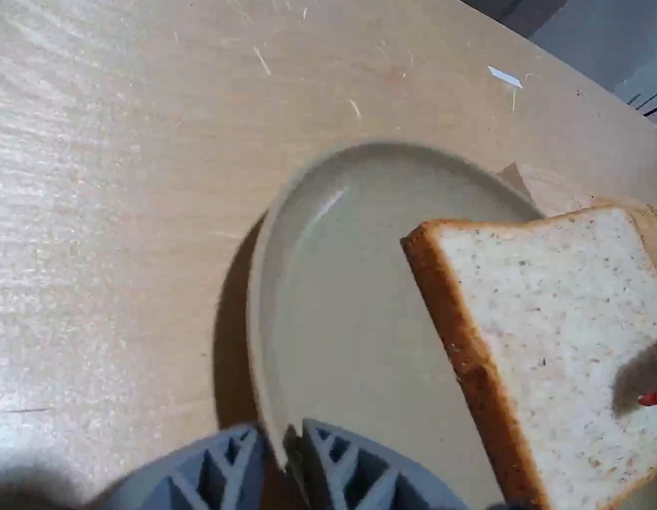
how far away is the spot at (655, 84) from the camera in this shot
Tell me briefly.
The spot at (655, 84) has a depth from the camera of 298.4 centimeters.

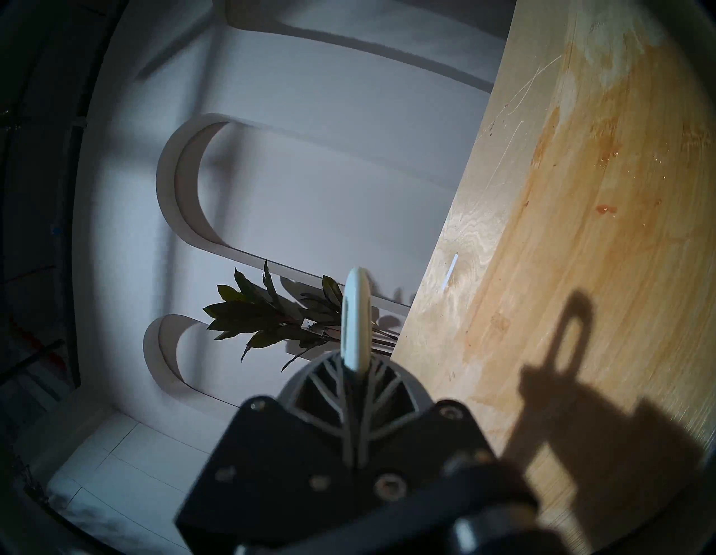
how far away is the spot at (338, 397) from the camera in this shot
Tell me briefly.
The spot at (338, 397) has a depth from the camera of 8.2 centimeters.

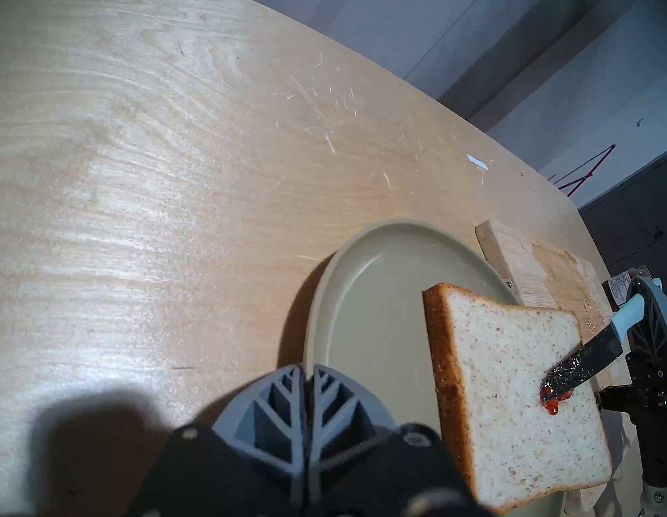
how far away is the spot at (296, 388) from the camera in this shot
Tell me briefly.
The spot at (296, 388) has a depth from the camera of 9.8 centimeters.

